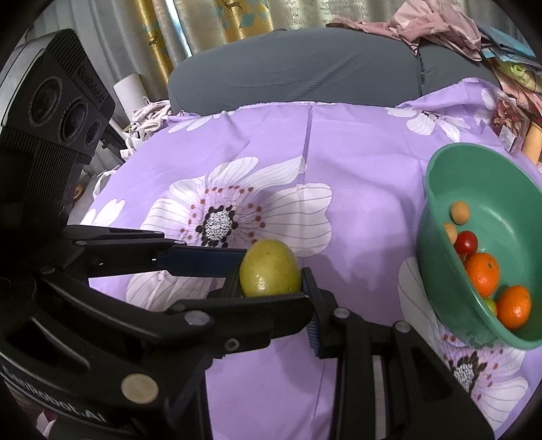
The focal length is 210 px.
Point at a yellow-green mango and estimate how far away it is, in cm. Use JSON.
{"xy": [270, 269], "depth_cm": 9.9}
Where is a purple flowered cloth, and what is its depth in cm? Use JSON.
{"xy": [356, 162], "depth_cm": 25.2}
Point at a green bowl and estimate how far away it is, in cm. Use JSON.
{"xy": [440, 271], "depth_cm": 10.0}
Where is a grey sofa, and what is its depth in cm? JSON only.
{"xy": [298, 68], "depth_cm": 41.4}
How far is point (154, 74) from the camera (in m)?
0.819
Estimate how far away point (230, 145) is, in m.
0.329
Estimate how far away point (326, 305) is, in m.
0.081
